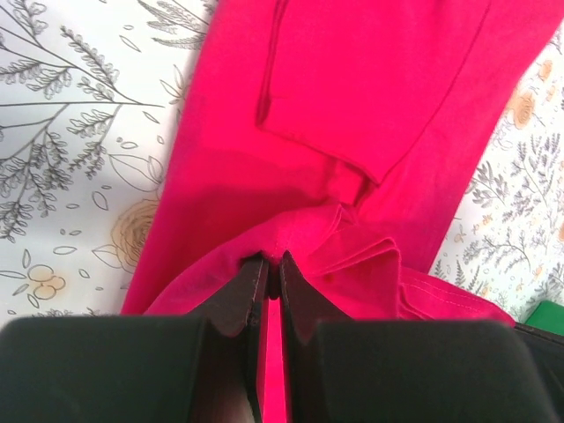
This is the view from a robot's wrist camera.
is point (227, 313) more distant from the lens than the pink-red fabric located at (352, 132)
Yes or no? No
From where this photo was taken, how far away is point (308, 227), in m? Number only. 0.177
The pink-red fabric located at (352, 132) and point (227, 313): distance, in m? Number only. 0.146
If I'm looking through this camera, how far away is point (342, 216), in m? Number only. 0.210
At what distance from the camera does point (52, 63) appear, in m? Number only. 0.133
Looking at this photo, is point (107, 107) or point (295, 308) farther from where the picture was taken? point (107, 107)
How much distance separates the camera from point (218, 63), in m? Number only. 0.156
